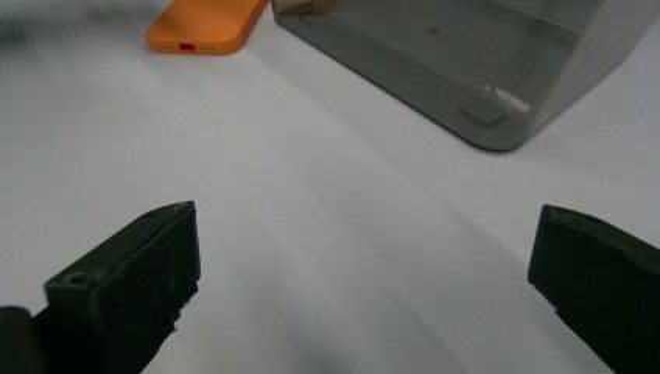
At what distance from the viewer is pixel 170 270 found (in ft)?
0.246

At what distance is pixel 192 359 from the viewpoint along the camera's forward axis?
0.403 feet

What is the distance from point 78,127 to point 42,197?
0.055m

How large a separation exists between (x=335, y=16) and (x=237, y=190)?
7.49 inches

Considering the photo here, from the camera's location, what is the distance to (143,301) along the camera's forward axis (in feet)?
0.216

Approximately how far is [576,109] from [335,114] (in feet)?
0.477

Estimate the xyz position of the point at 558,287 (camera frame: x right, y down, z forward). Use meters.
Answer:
(0.051, 0.022, 0.075)

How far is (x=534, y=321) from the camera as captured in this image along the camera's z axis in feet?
0.415

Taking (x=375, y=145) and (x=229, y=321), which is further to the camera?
(x=375, y=145)

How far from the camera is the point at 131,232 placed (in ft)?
0.233

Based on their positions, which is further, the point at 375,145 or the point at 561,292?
the point at 375,145

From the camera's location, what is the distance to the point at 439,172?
0.572ft

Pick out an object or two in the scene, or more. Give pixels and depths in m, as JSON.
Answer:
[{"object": "box", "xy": [467, 55], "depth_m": 0.240}, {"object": "case", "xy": [206, 24], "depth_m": 0.264}]

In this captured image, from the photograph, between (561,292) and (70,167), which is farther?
(70,167)

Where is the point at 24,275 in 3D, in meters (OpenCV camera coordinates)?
(-0.134, 0.039, 0.147)

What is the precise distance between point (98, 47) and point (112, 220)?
0.612 ft

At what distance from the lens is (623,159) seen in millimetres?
177

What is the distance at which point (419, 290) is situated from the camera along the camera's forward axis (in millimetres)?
136
